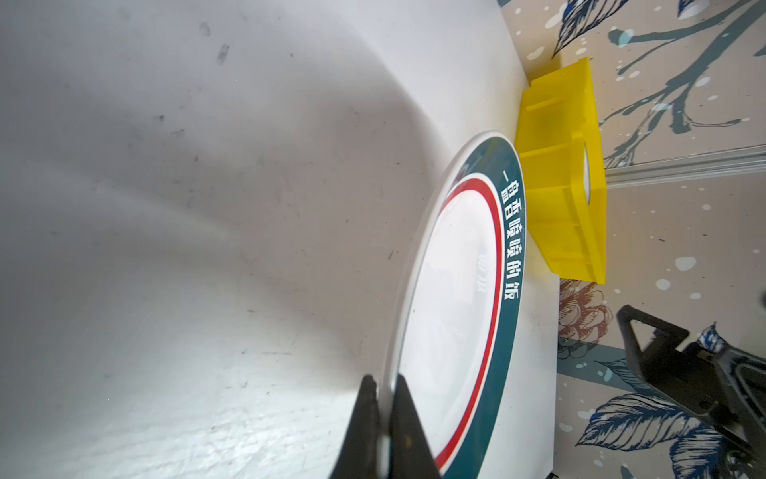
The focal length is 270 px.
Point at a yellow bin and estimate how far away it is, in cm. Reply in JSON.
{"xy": [557, 135], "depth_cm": 40.6}
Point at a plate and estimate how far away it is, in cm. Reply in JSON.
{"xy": [451, 350], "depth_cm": 17.2}
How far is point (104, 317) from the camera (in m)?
0.098
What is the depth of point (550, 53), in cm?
49.7
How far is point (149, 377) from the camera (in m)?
0.107
